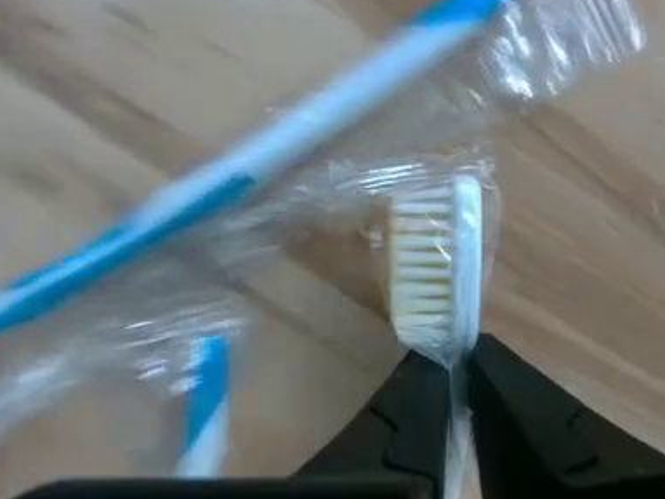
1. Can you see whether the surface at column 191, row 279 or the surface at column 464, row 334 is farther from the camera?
The surface at column 191, row 279.
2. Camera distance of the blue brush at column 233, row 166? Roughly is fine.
113 mm.
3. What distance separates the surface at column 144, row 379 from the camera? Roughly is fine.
125 mm.
